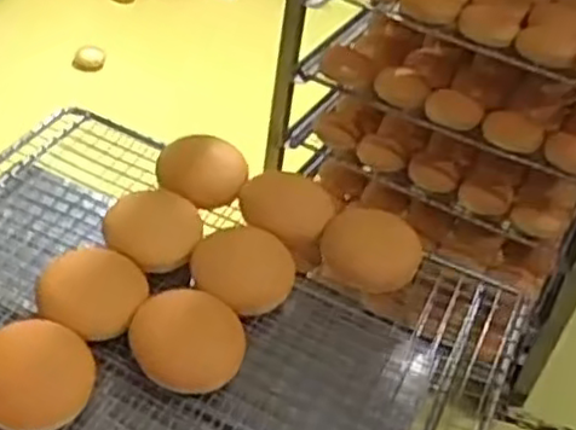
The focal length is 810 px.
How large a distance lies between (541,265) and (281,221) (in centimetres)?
77.6

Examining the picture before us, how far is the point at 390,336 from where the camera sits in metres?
0.787

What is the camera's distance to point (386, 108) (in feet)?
4.958

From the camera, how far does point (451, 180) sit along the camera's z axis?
1.547 metres

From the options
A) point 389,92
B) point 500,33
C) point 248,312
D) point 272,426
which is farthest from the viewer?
point 389,92

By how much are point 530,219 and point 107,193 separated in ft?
2.703

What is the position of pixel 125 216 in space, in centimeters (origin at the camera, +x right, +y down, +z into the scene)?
(-16.5, 0.2, 81.0)

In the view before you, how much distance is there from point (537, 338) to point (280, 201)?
0.801 meters

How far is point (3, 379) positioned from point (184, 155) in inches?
13.43

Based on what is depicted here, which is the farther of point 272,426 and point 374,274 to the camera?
point 374,274

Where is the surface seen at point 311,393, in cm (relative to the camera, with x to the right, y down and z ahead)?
(2.0, 15.6, 72.0)

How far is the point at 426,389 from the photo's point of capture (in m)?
0.751

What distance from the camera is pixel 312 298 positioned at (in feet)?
2.590

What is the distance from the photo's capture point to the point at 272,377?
0.725m

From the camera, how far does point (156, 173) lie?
879 millimetres

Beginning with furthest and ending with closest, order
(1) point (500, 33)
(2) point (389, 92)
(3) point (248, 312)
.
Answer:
(2) point (389, 92) > (1) point (500, 33) > (3) point (248, 312)

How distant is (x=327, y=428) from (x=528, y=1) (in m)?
0.971

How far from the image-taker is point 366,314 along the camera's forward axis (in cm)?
79.7

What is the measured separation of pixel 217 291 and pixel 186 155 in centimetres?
18.2

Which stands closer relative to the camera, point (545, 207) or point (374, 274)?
point (374, 274)

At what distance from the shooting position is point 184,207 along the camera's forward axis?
825 mm

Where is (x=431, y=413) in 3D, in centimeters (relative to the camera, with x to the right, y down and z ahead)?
(12.5, 17.4, 73.2)

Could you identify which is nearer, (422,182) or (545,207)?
(545,207)
